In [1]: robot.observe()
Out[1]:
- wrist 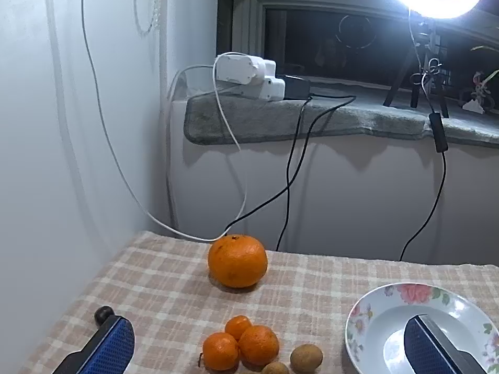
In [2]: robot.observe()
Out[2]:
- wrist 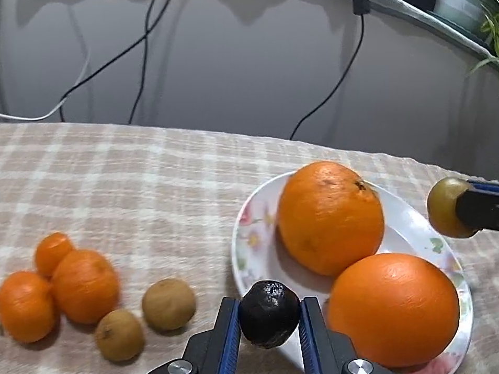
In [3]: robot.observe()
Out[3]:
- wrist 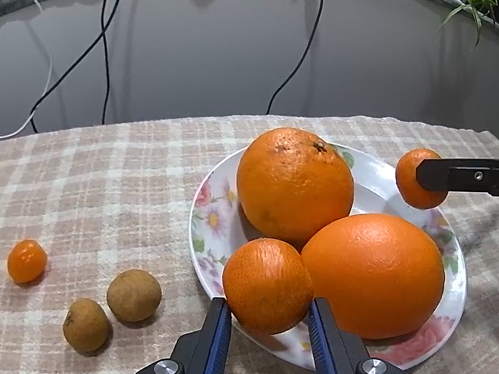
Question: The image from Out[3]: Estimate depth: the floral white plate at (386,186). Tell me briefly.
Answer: Roughly 239 millimeters from the viewpoint.

